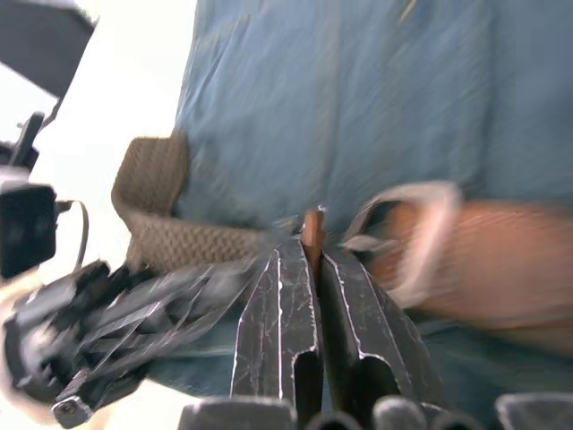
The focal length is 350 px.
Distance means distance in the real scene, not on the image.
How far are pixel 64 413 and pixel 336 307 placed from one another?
0.380 ft

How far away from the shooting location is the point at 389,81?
0.504 ft

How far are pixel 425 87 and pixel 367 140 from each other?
0.031 metres

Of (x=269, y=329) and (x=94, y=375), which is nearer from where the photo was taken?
(x=269, y=329)

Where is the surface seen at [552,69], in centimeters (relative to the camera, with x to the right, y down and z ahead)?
(8.6, -4.7, 11.1)

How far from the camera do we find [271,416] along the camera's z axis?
0.166 feet

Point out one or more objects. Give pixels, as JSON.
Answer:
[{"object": "silver buckle", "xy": [421, 234]}]

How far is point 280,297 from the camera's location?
69 mm

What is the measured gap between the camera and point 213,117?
245mm

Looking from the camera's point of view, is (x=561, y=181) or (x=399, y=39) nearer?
(x=561, y=181)

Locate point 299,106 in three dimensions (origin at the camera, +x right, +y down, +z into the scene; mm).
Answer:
(7, -59, 190)

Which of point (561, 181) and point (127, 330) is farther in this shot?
point (127, 330)

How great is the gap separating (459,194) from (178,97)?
0.867 feet

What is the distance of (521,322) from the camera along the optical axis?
0.092 m

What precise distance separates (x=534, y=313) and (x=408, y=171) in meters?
0.062

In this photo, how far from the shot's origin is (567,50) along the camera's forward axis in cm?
11.1

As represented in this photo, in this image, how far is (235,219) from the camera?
19.4 centimetres

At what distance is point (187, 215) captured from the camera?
0.731 feet
